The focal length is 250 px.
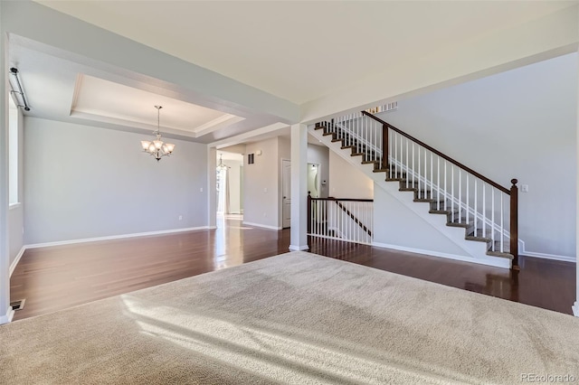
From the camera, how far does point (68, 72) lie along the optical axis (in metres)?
3.01

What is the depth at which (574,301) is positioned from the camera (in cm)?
253

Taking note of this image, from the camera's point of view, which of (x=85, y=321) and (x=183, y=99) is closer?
(x=85, y=321)

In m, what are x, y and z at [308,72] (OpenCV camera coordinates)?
(0.27, -1.64, 3.42)

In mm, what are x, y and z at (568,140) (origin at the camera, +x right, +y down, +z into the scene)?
(4468, -833, 3990)

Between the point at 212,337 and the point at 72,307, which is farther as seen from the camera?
the point at 72,307

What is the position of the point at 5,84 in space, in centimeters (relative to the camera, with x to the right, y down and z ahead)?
(-245, -94, 216)

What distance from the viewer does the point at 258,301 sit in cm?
252

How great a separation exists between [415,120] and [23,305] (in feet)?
21.2

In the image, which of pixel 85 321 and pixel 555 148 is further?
pixel 555 148

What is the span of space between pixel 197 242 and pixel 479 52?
217 inches

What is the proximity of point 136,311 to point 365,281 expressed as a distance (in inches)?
97.3

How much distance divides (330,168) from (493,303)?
5.65 metres

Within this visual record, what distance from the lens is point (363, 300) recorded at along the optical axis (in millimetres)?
2537

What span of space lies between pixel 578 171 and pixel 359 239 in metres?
3.75

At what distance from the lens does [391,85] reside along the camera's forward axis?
332 centimetres

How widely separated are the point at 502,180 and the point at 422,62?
2.99 meters

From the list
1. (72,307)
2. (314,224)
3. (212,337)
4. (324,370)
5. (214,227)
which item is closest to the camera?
(324,370)

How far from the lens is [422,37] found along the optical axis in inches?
103

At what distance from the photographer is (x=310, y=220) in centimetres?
635

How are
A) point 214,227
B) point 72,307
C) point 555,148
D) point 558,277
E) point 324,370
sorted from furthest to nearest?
1. point 214,227
2. point 555,148
3. point 558,277
4. point 72,307
5. point 324,370

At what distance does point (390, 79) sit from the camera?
3326 mm

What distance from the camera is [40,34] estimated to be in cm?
221
